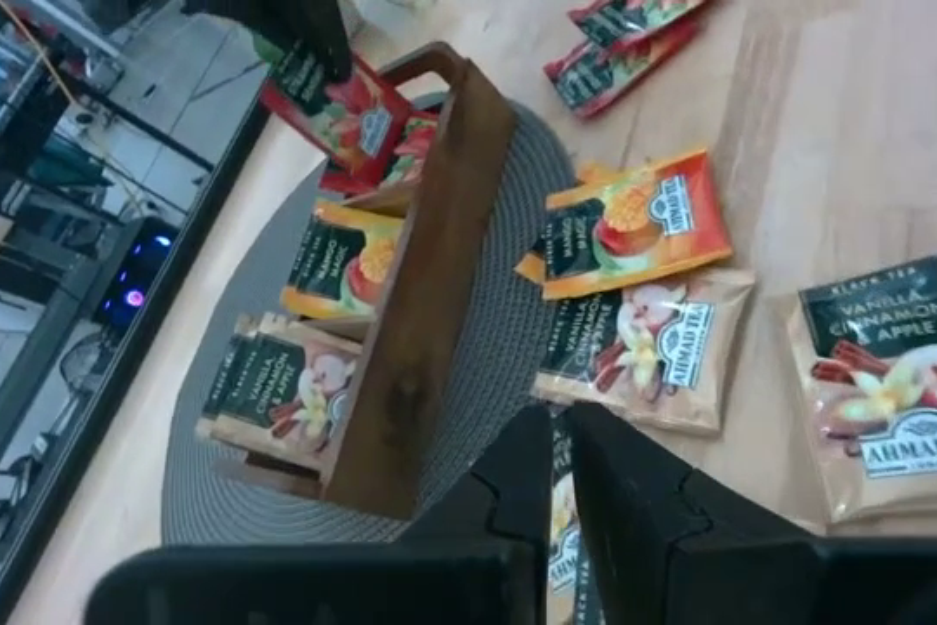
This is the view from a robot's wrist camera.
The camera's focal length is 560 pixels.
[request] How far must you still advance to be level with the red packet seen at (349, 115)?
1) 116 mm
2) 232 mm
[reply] 2
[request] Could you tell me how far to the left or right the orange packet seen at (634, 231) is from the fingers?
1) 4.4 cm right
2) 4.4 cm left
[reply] 1
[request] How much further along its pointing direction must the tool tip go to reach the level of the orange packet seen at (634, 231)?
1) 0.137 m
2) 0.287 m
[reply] 1
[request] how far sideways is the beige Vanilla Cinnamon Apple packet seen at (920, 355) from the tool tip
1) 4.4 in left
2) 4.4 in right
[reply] 2
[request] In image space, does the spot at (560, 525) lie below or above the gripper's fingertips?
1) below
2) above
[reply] 1
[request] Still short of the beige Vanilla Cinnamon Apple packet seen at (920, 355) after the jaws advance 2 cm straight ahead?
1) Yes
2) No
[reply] 1
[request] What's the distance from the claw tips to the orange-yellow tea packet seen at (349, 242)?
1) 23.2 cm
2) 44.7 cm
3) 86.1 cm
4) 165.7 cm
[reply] 1
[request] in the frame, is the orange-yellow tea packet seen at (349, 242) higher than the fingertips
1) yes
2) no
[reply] 1
